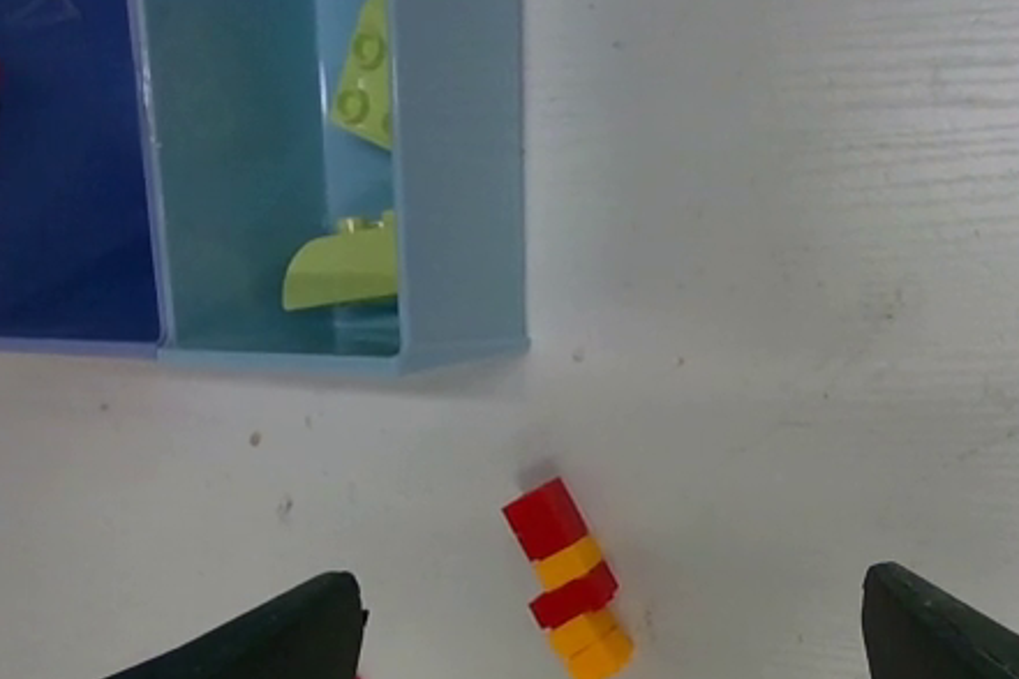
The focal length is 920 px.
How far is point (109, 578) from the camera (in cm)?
36.2
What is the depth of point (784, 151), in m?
0.25
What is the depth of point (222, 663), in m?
0.10
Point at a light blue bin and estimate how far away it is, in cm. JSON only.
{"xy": [246, 1], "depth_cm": 25.5}
